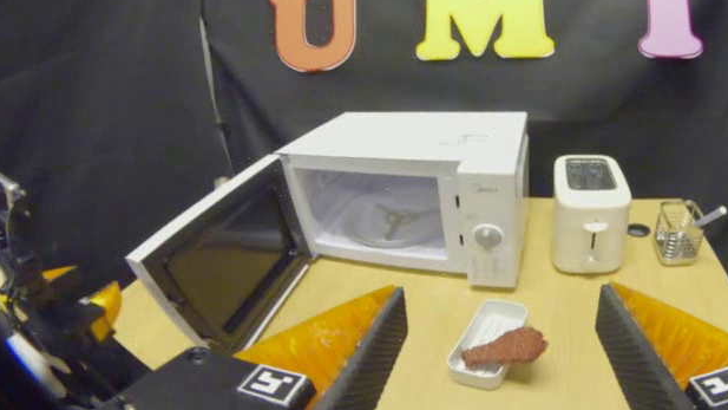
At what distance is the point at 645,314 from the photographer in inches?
3.98

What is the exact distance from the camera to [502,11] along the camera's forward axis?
775mm

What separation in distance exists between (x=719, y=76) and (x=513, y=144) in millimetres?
642

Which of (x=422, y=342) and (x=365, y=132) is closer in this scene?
(x=422, y=342)

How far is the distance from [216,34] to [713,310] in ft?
5.505

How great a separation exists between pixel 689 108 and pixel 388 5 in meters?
0.879

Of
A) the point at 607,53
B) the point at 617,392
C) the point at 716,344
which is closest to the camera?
the point at 716,344

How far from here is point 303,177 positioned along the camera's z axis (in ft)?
2.374

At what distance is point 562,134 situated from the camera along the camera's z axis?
0.840m

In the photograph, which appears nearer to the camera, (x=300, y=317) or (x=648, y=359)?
(x=648, y=359)

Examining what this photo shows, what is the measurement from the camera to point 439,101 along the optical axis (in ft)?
3.170

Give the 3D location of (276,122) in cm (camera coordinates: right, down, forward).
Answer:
(-31.2, -30.1, 124.0)

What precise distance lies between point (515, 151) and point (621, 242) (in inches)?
10.66

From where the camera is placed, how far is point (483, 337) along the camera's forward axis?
0.507 m

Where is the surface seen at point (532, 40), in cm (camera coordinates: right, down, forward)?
(40.1, -46.2, 77.3)

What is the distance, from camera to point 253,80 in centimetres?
120.7

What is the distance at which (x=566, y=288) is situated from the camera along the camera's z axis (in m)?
0.569
